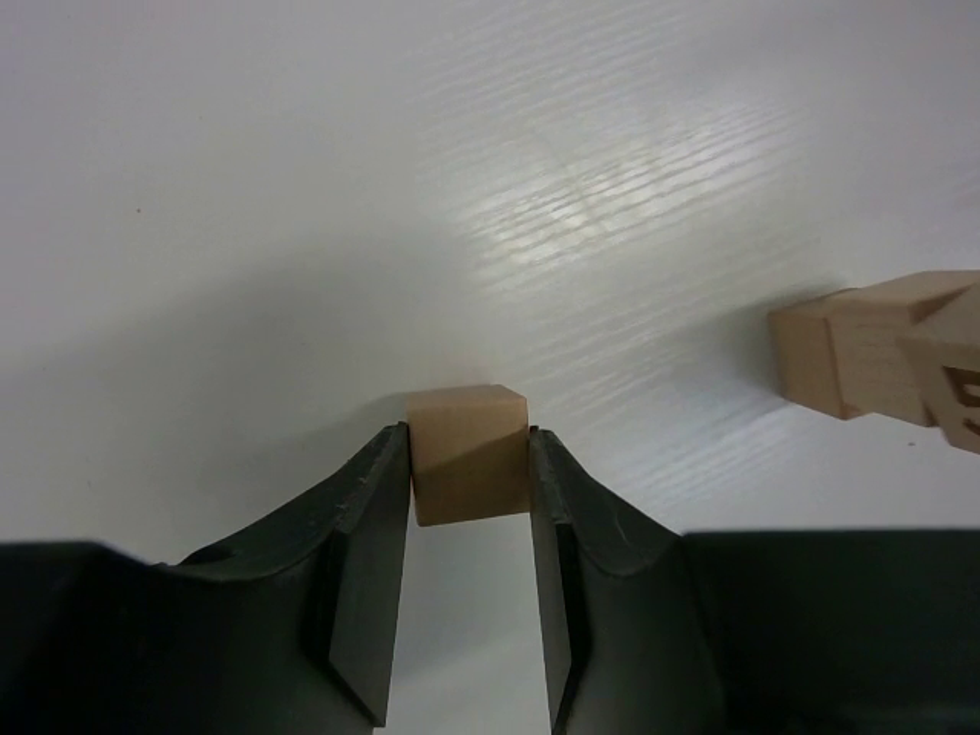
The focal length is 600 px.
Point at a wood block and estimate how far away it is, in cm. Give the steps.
Location: (798, 328)
Edge pixels: (796, 305), (824, 412)
Apparent span = √((824 − 796)² + (412 − 305)²) = 111 px
Real span ≈ 3.2 cm
Depth = focal length × real span / apparent span = 600 × 3.2 / 111 = 17.3 cm
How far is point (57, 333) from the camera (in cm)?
16.8
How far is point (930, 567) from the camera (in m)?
0.032
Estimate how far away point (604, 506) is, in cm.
9.3
